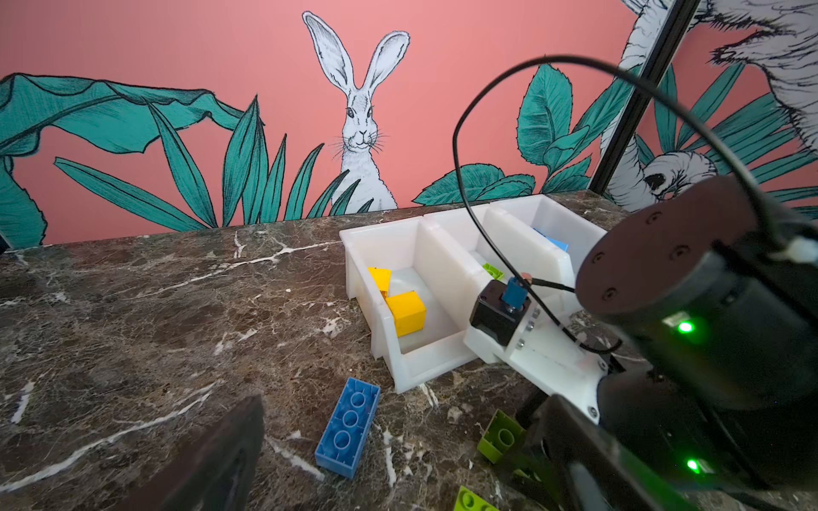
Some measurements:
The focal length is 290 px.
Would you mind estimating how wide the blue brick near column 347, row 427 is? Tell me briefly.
Approximately 3.5 centimeters.
